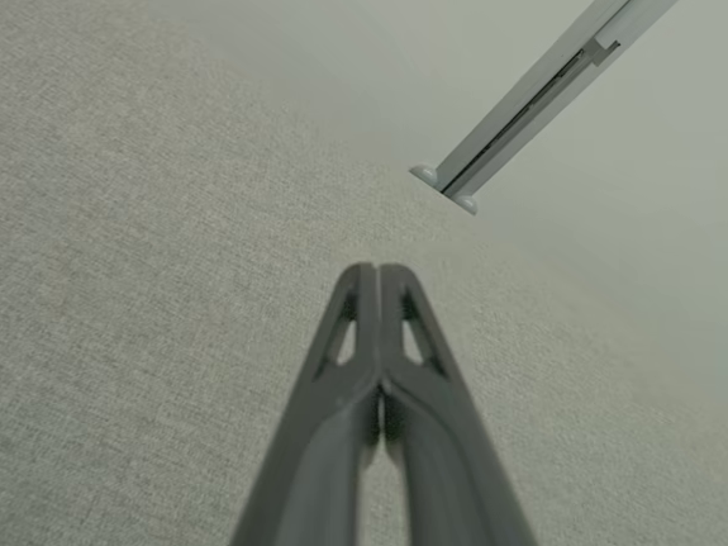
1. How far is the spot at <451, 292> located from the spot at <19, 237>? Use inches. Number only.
9.1
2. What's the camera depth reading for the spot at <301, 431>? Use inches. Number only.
3.0
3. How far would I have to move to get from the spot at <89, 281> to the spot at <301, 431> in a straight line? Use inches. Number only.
6.9
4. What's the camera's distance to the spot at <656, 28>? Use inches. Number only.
27.0
